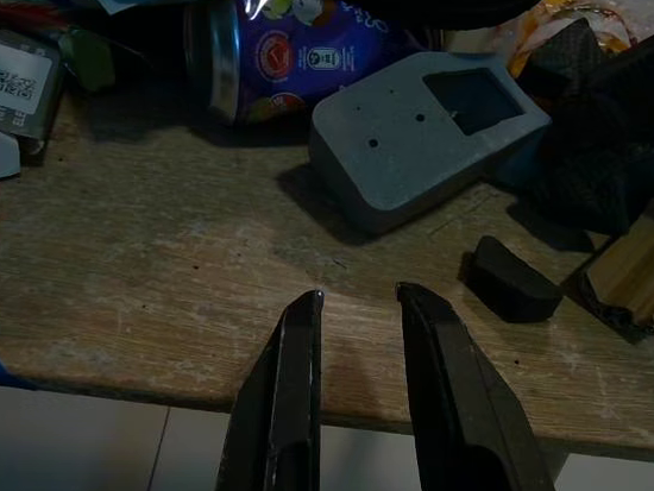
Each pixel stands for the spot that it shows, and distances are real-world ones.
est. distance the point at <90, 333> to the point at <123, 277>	0.020 meters
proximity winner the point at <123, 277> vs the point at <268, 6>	the point at <123, 277>
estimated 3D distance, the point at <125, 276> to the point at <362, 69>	0.114 meters
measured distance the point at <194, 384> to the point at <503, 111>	0.144 meters
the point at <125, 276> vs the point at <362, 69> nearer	the point at <125, 276>
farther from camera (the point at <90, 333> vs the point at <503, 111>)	the point at <503, 111>
